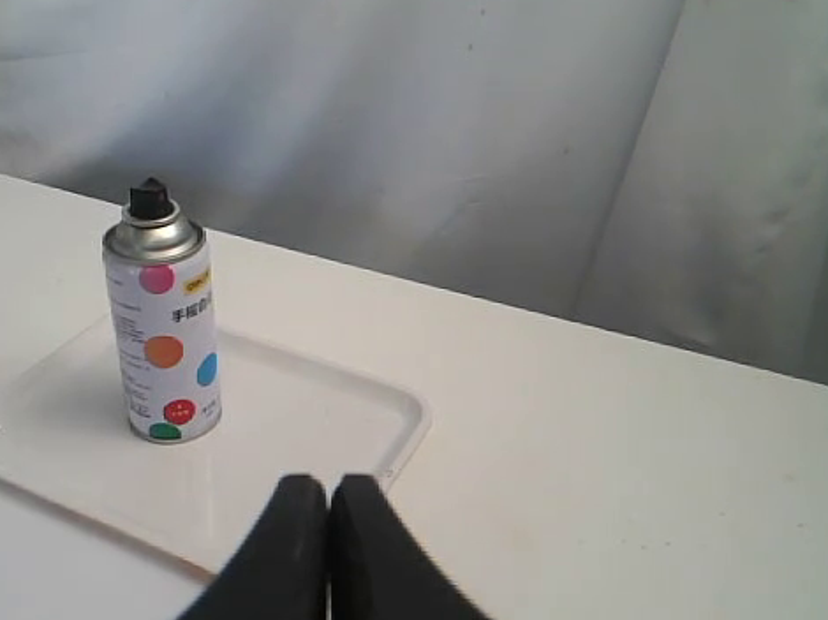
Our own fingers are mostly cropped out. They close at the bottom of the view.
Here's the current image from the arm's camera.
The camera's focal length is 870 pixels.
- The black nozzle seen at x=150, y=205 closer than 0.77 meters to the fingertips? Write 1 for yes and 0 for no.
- 1
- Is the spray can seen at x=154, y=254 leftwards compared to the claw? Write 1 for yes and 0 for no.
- 1
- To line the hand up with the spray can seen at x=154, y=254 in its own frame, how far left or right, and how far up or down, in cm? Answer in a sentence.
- The alignment correction needed for the spray can seen at x=154, y=254 in the tool frame is 8.3 centimeters left and 4.2 centimeters down.
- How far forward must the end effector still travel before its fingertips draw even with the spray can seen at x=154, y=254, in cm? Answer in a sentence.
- Projected onto the approach axis, the distance from the fingertips to the spray can seen at x=154, y=254 comes to 34.7 centimeters.
